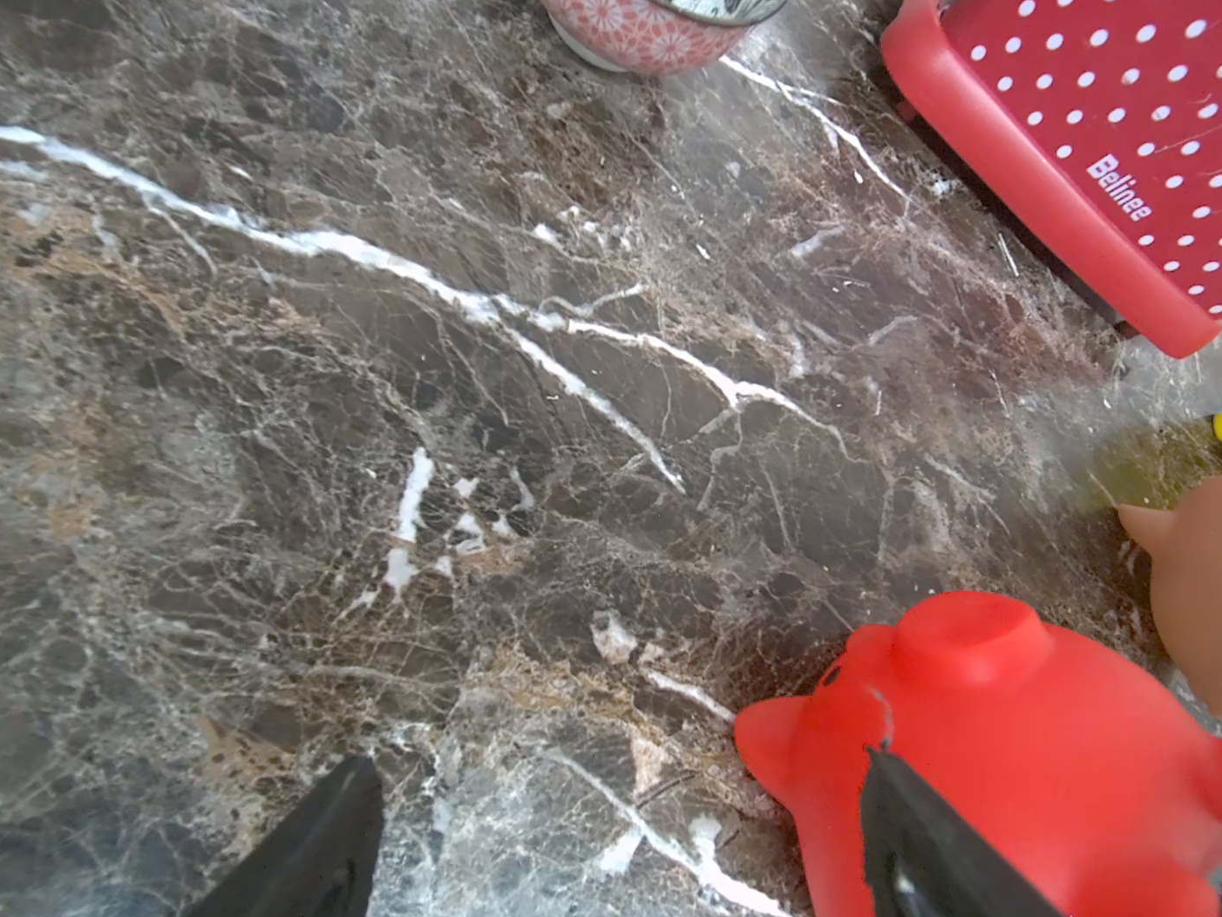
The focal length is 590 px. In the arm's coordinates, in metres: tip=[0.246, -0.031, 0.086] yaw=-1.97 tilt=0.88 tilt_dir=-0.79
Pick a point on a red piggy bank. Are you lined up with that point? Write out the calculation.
Red piggy bank: at (1040, 730)
Where the gripper would land if lowered vertically: (496, 741)
Error right in the image ≈ 0.099 m
Error up in the image ≈ 0.006 m
Image right, in the arm's axes = (cos(yaw), sin(yaw)) = (cos(-1.97), sin(-1.97)) = (-0.389, -0.921)
Image up, in the arm's axes = (-sin(yaw), cos(yaw)) = (0.921, -0.389)
Move = error right × image right + error up × image up = 0.099 × (-0.389, -0.921) + 0.006 × (0.921, -0.389) = (-0.033, -0.094) m
Goal = tip + move = (0.246, -0.031) + (-0.033, -0.094) = (0.213, -0.125) m
Length of the move = √((-0.033)² + (-0.094)²) = 0.100 m
Lined up (within 0.02 m)? 0.100 ≥ 0.02, so no
